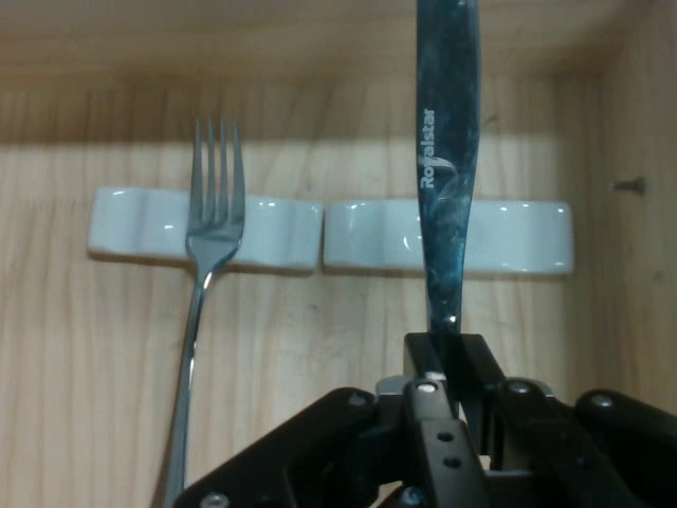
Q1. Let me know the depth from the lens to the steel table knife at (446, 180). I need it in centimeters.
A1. The depth is 17.6 cm.

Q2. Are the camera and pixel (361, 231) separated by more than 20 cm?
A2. yes

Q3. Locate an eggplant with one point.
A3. There isn't an eggplant in this view.

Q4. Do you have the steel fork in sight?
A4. yes

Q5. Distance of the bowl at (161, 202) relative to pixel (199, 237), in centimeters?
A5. I can't find the bowl in this picture.

